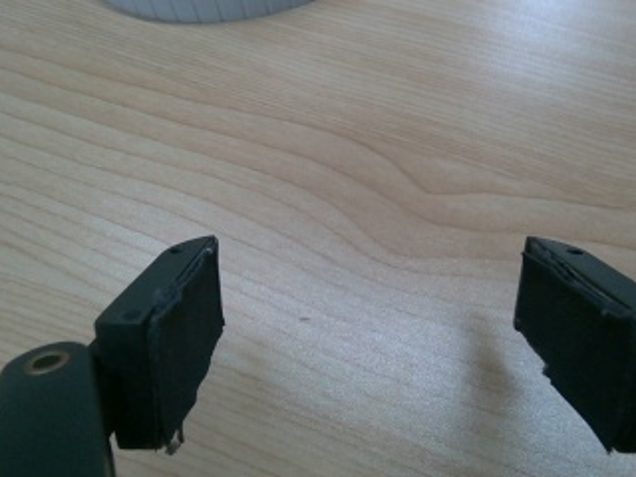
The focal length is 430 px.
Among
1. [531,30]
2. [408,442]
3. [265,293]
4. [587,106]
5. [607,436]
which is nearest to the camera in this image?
[607,436]

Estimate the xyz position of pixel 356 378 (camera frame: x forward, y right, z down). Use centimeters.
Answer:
(11.3, 1.0, 3.7)

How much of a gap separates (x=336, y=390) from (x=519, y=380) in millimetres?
47

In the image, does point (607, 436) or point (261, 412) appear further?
point (261, 412)

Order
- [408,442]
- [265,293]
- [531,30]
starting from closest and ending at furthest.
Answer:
[408,442]
[265,293]
[531,30]

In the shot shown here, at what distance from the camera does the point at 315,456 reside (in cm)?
10.6

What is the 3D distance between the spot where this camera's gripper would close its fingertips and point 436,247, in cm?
3.0

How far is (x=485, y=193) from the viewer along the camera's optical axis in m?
0.137

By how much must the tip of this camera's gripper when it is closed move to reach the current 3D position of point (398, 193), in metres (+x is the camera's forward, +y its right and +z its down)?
(0.028, 0.014, -0.021)

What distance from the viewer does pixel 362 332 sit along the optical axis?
119 millimetres

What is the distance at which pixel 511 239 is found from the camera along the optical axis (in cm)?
12.9

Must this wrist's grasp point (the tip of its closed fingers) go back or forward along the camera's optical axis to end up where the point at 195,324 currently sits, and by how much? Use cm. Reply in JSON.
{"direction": "back", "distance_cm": 3.1}

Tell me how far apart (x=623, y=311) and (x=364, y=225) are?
0.259 ft

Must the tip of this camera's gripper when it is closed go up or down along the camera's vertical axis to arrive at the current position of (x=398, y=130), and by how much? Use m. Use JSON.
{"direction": "up", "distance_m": 0.045}

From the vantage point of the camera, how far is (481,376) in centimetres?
11.1

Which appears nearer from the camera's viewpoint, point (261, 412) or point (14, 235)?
point (261, 412)

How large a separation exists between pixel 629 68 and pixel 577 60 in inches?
0.73

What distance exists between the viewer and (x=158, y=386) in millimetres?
67

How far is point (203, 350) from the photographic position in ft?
0.278

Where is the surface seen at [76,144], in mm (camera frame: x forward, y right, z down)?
(161, -89, -35)

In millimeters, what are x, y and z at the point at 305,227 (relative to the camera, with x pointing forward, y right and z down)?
(136, -4, -3)

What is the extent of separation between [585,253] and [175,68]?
162 mm

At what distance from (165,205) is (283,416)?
0.255 ft

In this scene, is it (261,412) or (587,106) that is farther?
(587,106)

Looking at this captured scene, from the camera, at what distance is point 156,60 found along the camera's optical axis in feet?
0.590

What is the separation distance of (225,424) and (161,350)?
5.3cm

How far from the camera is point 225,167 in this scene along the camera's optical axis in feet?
0.493
